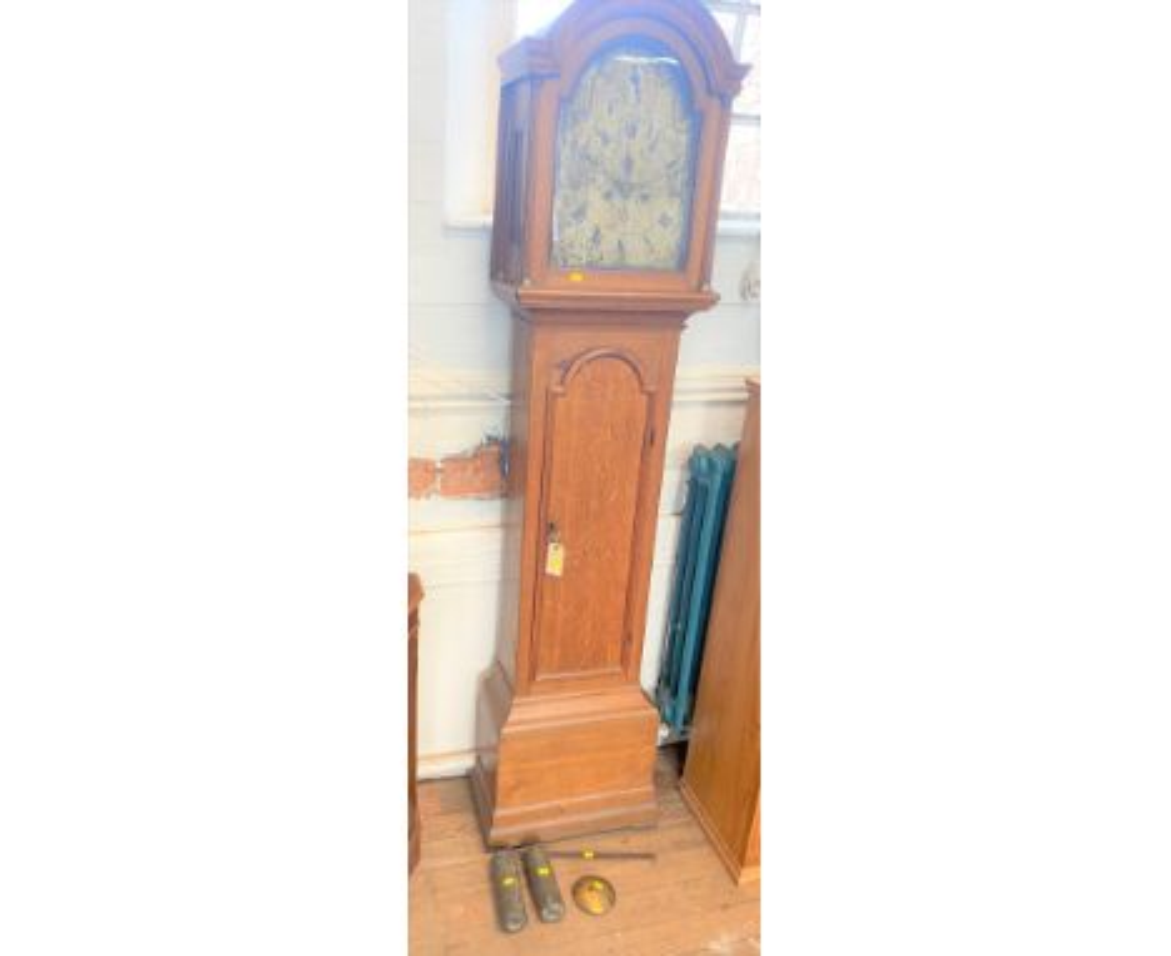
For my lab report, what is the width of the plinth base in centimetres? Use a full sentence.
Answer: The width across the plinth base works out to 44 centimetres.
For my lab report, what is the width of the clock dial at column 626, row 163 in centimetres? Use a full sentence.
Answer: The width across the clock dial at column 626, row 163 works out to 27 centimetres.
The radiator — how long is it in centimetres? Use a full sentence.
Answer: Measured along its longest side, the radiator is about 75 centimetres.
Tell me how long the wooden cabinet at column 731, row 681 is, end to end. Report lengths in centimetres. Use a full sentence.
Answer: Physically, the wooden cabinet at column 731, row 681 is about 120 centimetres in length.
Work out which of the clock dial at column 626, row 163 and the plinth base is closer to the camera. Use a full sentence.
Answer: Depth-wise, of the clock dial at column 626, row 163 and the plinth base, the nearer is the clock dial.
